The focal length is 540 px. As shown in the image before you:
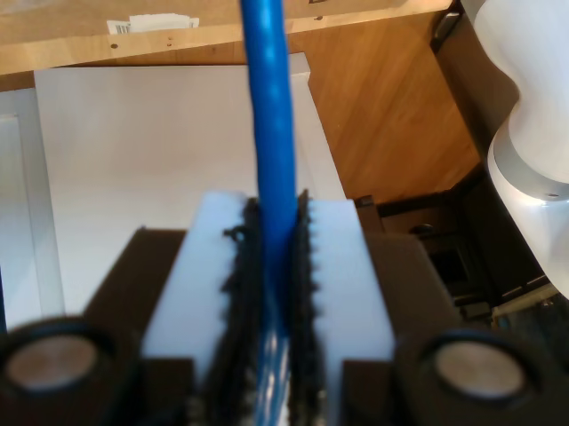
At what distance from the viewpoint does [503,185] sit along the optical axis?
53.1 cm

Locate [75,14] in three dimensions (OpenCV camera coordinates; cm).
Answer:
(-19.9, -18.1, 50.2)

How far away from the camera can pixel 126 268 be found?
0.269ft

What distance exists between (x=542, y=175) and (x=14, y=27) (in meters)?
0.499

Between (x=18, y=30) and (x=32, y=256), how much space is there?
1.255 m

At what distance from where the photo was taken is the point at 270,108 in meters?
0.097

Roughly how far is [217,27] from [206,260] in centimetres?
54.7

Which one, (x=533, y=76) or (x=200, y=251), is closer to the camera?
(x=200, y=251)

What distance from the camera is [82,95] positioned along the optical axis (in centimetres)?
195.4

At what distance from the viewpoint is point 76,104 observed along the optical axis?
1933mm

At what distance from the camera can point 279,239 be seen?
10.3 centimetres

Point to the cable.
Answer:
[271,133]

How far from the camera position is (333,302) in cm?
7.7

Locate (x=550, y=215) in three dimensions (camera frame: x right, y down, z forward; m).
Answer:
(0.247, 0.004, 0.519)

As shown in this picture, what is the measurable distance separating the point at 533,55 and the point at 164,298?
1.503ft

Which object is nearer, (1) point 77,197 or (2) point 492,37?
(2) point 492,37

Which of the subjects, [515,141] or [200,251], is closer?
[200,251]

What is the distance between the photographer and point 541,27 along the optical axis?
0.443 m
